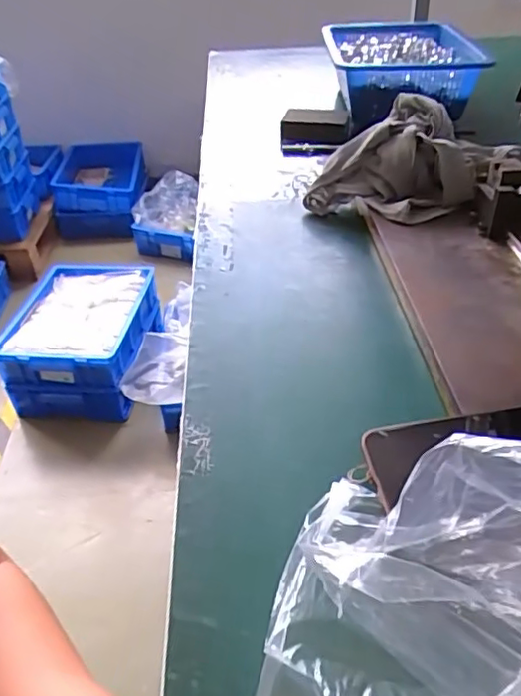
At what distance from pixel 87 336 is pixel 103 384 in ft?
0.521

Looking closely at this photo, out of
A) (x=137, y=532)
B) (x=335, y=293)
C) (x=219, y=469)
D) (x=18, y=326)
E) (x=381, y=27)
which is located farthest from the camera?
(x=18, y=326)

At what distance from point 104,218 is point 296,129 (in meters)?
1.555

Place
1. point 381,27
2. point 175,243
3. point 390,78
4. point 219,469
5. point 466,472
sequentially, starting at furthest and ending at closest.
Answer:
point 175,243 → point 381,27 → point 390,78 → point 219,469 → point 466,472

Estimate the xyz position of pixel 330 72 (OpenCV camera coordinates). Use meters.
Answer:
(0.150, -0.590, 1.230)

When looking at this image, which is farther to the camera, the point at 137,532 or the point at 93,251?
the point at 93,251

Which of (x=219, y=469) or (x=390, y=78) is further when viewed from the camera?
(x=390, y=78)

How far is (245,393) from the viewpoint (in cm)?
45.3

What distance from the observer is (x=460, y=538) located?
1.030ft

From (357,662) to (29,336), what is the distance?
1.392 metres

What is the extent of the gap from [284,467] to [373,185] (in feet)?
1.245

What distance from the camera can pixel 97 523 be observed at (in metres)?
1.266

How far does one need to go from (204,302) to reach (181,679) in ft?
1.075

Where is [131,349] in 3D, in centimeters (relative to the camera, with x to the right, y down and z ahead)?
(-33.5, 0.4, 153.2)

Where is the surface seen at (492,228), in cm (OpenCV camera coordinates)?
(22.8, -11.8, 57.1)

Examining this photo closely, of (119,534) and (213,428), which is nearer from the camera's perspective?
(213,428)

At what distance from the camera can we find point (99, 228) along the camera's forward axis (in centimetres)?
231.0

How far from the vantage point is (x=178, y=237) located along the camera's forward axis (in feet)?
6.823

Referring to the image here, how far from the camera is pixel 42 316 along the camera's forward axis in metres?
1.560

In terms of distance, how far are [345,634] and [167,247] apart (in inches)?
76.79

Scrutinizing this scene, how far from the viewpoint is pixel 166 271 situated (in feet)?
6.730

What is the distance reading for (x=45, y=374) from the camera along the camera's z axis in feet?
4.695

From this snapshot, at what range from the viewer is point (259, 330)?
512 millimetres
